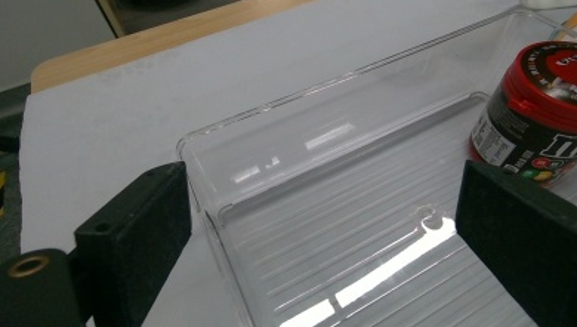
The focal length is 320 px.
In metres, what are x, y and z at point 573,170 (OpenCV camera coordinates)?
(0.206, 0.005, 0.230)

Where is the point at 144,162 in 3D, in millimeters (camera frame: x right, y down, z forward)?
(-118, -1, 263)

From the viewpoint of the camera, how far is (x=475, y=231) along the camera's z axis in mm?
90

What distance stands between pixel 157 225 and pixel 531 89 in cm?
20.1

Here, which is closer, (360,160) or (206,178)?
(206,178)

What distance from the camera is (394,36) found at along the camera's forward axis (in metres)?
0.345

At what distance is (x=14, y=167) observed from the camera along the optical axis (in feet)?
3.466

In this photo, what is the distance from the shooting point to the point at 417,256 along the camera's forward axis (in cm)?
20.2

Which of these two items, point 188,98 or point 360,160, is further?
point 188,98

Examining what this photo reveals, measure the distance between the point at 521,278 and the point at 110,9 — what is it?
146.9 centimetres

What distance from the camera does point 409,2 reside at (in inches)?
15.19

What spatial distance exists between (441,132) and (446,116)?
20mm

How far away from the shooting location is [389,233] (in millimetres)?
212

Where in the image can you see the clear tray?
(284, 173)

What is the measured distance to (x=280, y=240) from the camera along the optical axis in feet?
0.704

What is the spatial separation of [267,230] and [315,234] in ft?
0.109

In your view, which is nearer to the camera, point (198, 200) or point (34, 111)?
point (198, 200)

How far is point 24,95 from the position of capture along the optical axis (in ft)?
4.094
